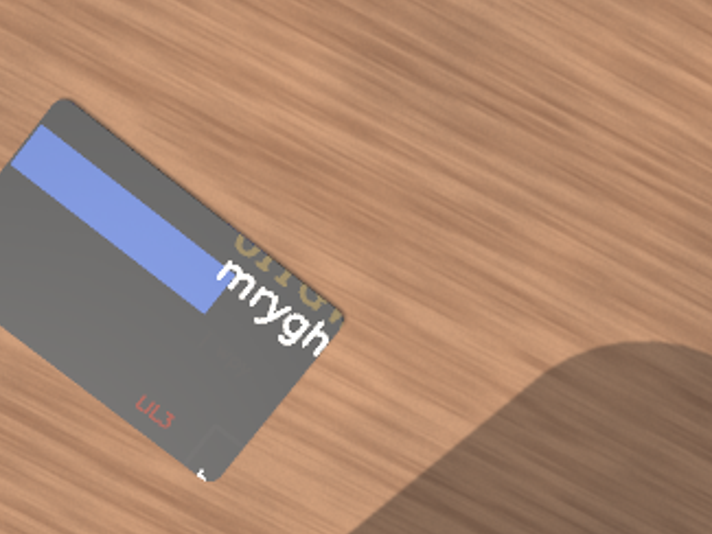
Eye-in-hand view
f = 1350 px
the card at pixel (x=136, y=292) distance to camera = 13.3 inches
the spot at pixel (x=590, y=272) distance from viewpoint = 12.6 inches
sensor-to-spot at pixel (x=272, y=329) distance = 13.1 inches
direct distance the card at pixel (x=136, y=292)–the spot at pixel (x=268, y=355) = 1.4 inches
the spot at pixel (x=627, y=53) distance to camera = 12.2 inches
camera range to the spot at pixel (x=404, y=68) = 12.5 inches
